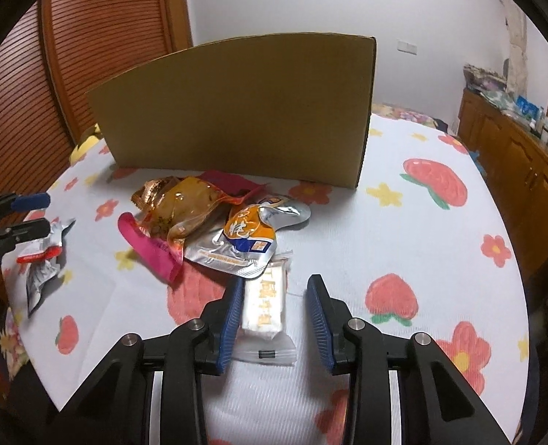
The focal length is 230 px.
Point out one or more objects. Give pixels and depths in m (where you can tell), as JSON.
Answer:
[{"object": "orange-and-silver pouch", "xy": [247, 242], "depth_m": 0.136}, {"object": "pink packet", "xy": [152, 246], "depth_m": 0.139}, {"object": "clear amber bag", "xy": [185, 205]}, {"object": "small white snack bar", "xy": [265, 307], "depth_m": 0.106}]

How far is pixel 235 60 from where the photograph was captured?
0.120 metres

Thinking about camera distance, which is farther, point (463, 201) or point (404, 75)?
point (404, 75)

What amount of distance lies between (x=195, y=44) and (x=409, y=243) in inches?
97.14

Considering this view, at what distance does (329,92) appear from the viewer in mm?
124

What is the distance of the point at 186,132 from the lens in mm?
182

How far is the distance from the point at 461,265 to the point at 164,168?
29.7 cm

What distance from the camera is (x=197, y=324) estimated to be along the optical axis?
0.075 meters

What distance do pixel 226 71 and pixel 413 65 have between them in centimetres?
204.0

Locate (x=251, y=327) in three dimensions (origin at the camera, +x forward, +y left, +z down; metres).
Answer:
(0.101, 0.011, 0.051)

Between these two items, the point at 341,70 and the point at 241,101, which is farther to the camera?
the point at 241,101

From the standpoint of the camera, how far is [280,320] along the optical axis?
0.103m

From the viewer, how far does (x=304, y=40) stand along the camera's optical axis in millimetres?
100

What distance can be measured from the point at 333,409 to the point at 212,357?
6.9 centimetres

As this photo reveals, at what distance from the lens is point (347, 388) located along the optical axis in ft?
0.280

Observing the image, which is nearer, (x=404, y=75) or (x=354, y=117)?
(x=354, y=117)

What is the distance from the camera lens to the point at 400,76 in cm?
139.0

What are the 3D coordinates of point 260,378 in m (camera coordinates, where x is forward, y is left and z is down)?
(0.094, 0.007, 0.078)
